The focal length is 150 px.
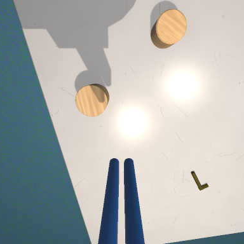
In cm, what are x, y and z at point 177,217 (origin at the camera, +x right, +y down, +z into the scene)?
(11.3, 19.5, 30.6)

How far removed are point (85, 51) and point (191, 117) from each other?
193 mm

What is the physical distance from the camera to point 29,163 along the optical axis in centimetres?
123.0

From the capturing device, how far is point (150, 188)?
11.21 inches

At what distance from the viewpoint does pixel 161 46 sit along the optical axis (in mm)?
200

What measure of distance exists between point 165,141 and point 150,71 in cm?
11.9

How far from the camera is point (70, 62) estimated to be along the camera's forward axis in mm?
219

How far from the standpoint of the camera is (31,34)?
20.7 cm

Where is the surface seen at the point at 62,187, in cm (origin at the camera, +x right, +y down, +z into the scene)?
(-51.2, 57.0, 130.5)

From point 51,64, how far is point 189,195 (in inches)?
13.15

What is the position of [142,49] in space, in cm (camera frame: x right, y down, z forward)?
(3.0, -10.4, 21.5)

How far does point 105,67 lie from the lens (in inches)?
8.71

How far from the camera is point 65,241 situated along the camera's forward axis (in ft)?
4.881

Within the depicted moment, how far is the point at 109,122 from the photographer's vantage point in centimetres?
24.6

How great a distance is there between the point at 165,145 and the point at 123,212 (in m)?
0.163

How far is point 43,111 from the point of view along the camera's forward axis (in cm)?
110.8

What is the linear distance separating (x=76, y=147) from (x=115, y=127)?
76 millimetres
